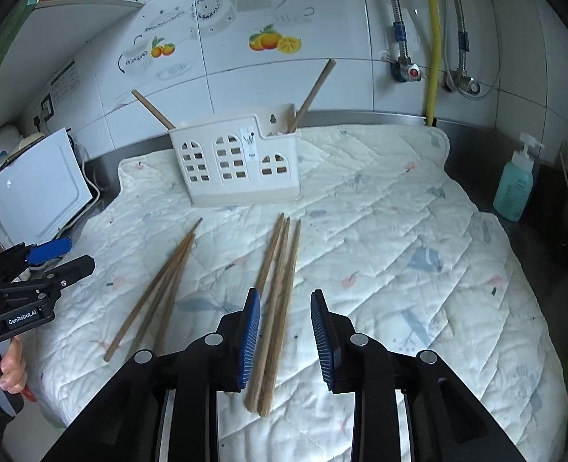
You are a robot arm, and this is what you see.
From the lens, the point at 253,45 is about 349 millimetres away.
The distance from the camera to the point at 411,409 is 51 millimetres.
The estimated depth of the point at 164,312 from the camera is 220 millimetres.
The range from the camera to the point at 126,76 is 382 millimetres.
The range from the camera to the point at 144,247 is 313 millimetres.
